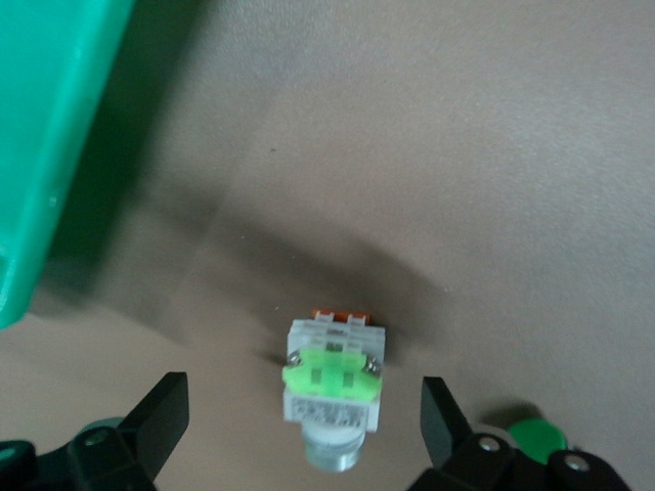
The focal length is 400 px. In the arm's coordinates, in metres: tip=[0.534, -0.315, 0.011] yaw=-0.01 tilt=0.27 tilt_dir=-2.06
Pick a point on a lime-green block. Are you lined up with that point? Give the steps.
Lime-green block: pixel (332, 392)
Where the gripper would land: (305, 399)
Error right in the image ≈ 0.013 m
Error up in the image ≈ 0.015 m
Image right, in the arm's axes = (cos(yaw), sin(yaw)) = (cos(-0.01), sin(-0.01)) = (1.000, -0.010)
Image up, in the arm's axes = (-sin(yaw), cos(yaw)) = (0.010, 1.000)
Move = error right × image right + error up × image up = 0.013 × (1.000, -0.010) + 0.015 × (0.010, 1.000) = (0.013, 0.015) m
Target = tip + move = (0.534, -0.315) + (0.013, 0.015) = (0.547, -0.300) m
Distance to move = √(0.013² + 0.015²) = 0.01985 m
Lined up (within 0.02 m)? 0.01985 < 0.02, so yes
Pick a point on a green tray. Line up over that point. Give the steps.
Green tray: pixel (51, 153)
Where the gripper would land: (305, 399)
Error right in the image ≈ -0.075 m
Error up in the image ≈ 0.102 m
Image right, in the arm's axes = (cos(yaw), sin(yaw)) = (cos(-0.01), sin(-0.01)) = (1.000, -0.010)
Image up, in the arm's axes = (-sin(yaw), cos(yaw)) = (0.010, 1.000)
Move = error right × image right + error up × image up = -0.075 × (1.000, -0.010) + 0.102 × (0.010, 1.000) = (-0.074, 0.103) m
Target = tip + move = (0.534, -0.315) + (-0.074, 0.103) = (0.460, -0.212) m
Distance to move = √((-0.074)² + 0.103²) = 0.127 m
Lined up before the move (within 0.02 m)? 0.127 ≥ 0.02, so no
